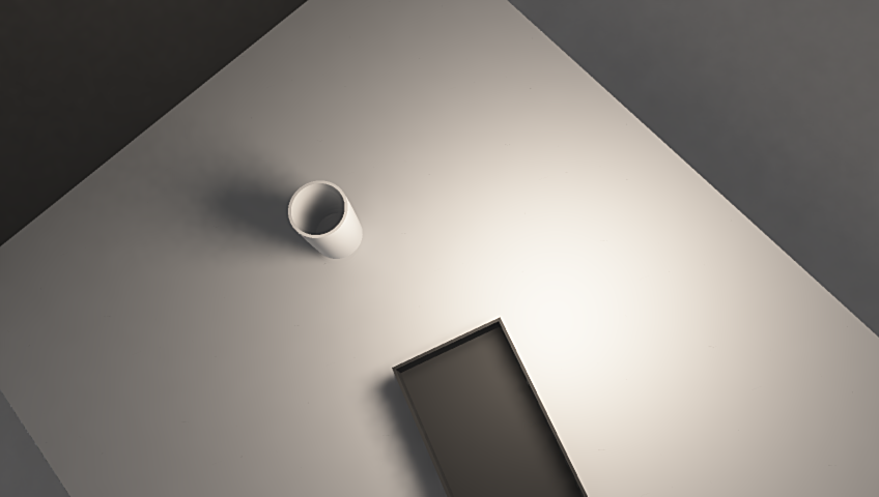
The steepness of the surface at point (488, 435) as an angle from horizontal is 0°.
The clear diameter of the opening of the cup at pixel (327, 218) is 7.9cm.
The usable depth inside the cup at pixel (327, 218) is 12.2cm.
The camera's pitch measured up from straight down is 17°.
